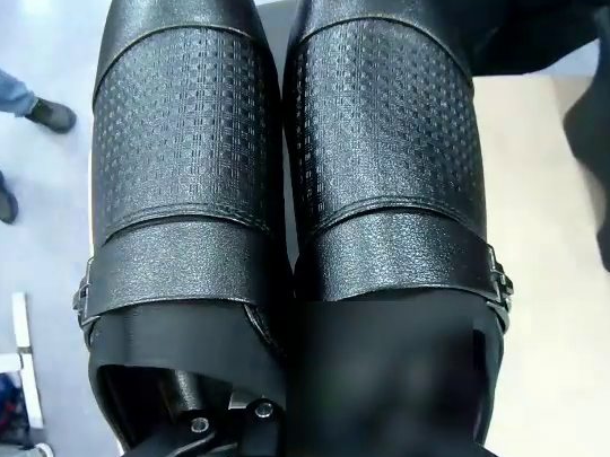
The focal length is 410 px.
1. The spot at (545, 262) further away than the spot at (383, 84)? Return a boolean.
True
2. Which one is closer to the lens, the spot at (515, 213) or the spot at (209, 227), in this image?
spot at (209, 227)
3. Between the spot at (455, 447) and the spot at (205, 274), which is nearer the lens?
spot at (455, 447)
